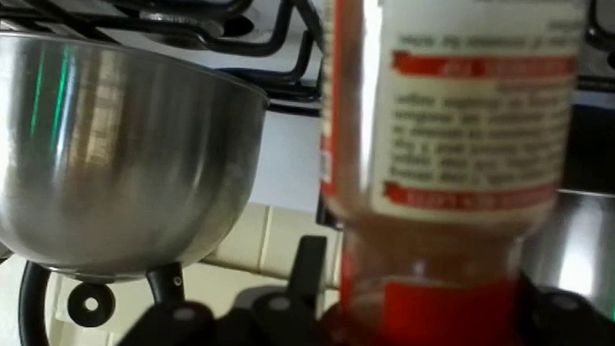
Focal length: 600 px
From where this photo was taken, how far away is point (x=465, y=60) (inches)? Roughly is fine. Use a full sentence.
The picture puts point (x=465, y=60) at a depth of 4 inches.

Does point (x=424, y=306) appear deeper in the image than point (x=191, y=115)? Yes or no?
no

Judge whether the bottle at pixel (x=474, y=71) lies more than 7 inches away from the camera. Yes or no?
no

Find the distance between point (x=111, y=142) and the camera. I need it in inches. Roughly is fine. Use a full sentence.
The z-distance from the camera to point (x=111, y=142) is 13 inches.

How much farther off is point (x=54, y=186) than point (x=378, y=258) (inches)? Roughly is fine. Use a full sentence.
The extra depth of point (x=54, y=186) over point (x=378, y=258) is 9 inches.

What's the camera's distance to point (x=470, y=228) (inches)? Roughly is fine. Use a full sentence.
The range from the camera to point (x=470, y=228) is 4 inches.

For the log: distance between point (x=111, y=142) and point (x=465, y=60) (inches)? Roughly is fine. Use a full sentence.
The direct distance between point (x=111, y=142) and point (x=465, y=60) works out to 10 inches.

